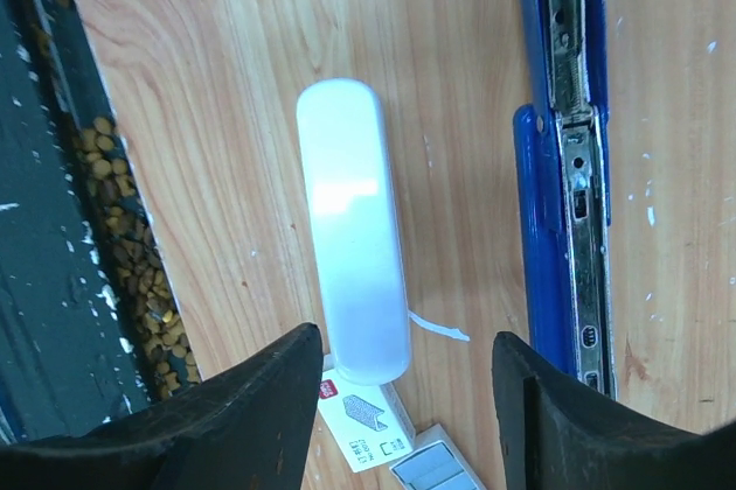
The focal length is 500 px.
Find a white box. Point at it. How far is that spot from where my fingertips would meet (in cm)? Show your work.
Where the fingertips would meet: at (404, 337), depth ≈ 14.9 cm
White box: at (362, 411), depth ≈ 22.0 cm
Forward = object depth − fingertip depth = 22.0 − 14.9 = 7.1 cm
Right of the fingertips ≈ -2.1 cm
Down from the fingertips ≈ 4.1 cm
Total distance = √(forward² + right² + down²) = √(7.1² + (-2.1)² + 4.1²) = 8.5 cm
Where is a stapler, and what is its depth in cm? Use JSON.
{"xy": [559, 125], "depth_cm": 17.6}
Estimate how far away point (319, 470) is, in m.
0.248
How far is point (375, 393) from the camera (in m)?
0.217
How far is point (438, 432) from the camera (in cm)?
23.6
